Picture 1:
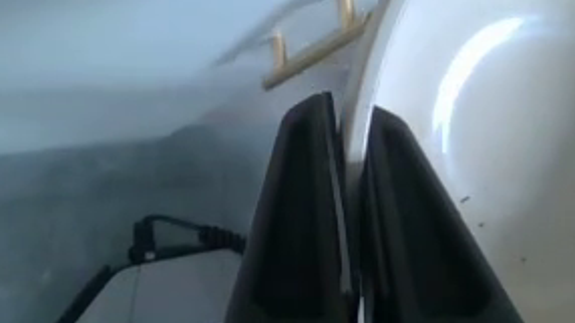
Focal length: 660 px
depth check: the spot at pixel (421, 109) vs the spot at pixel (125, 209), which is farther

The spot at pixel (125, 209).

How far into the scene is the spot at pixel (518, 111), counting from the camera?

15.6 centimeters.

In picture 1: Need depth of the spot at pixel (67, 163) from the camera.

91.2 centimeters.

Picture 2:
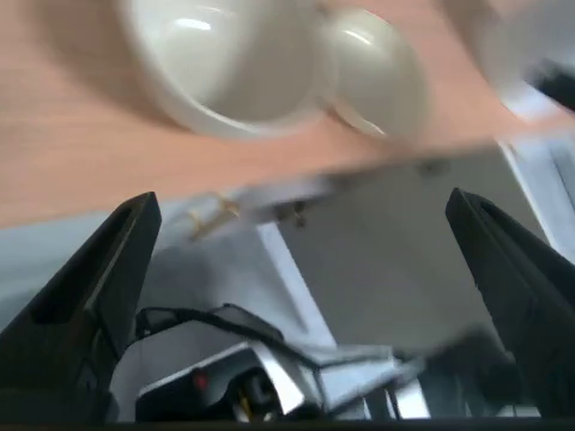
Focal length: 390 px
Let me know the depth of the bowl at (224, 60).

31.9 centimeters.

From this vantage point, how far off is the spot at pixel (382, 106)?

40.9 centimeters.

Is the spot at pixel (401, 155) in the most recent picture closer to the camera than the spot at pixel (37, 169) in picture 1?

Yes.

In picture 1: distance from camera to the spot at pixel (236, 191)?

101.4 centimeters.

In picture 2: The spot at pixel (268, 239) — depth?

117.1 centimeters.

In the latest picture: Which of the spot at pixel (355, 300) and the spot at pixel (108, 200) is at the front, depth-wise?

The spot at pixel (108, 200).

